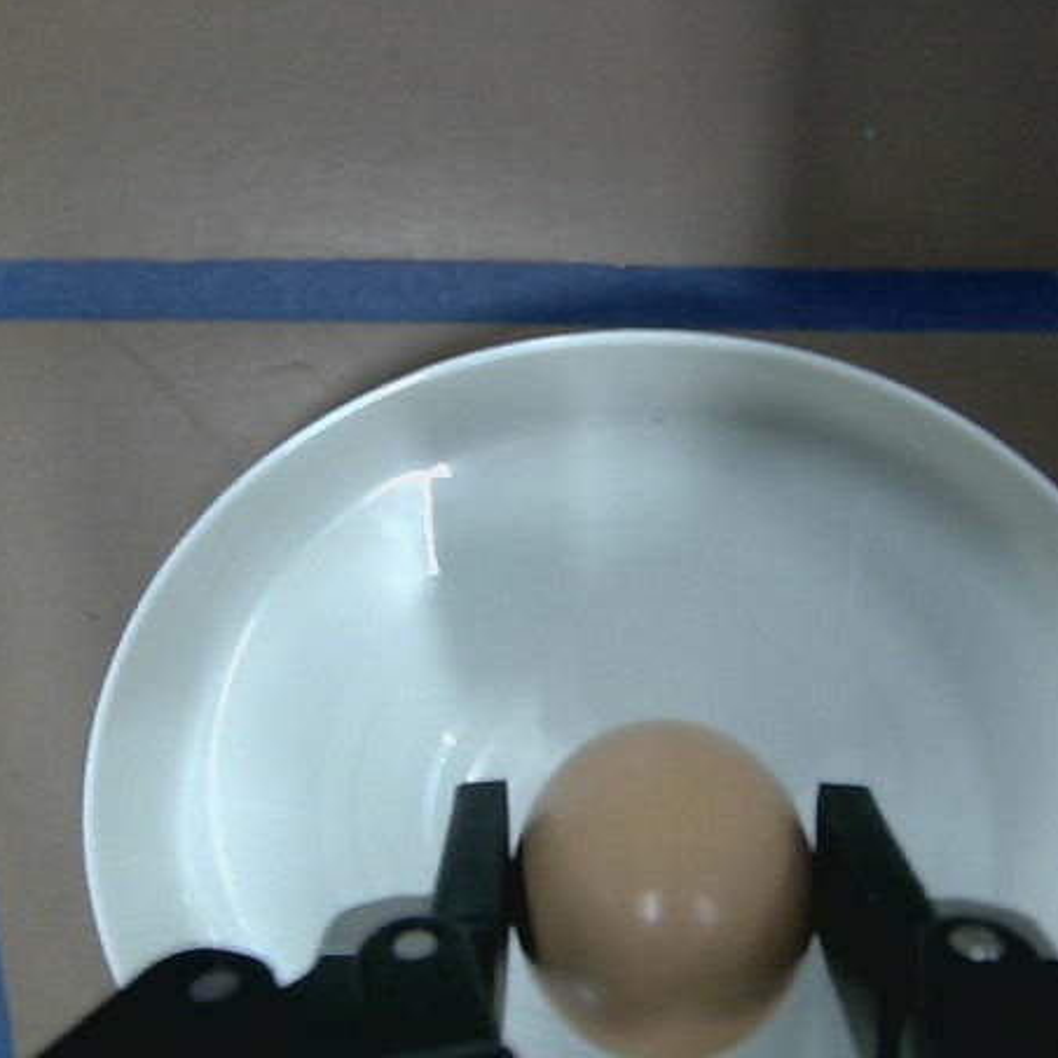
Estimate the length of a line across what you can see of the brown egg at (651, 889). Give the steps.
Real size ≈ 3.5 cm
Edges: (523, 889), (808, 889)
Apparent size = 808 - 523 = 285 px
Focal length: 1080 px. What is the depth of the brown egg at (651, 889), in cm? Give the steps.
Distance from the camera = focal length * real size / apparent size = 1080 * 3.5 / 285 = 13.3 cm
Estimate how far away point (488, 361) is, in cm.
16.6
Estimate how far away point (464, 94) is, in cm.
16.6
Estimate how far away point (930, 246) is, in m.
0.17
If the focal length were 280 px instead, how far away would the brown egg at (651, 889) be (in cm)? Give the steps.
Distance from the camera = focal length * real size / apparent size = 280 * 3.5 / 285 = 3.4 cm
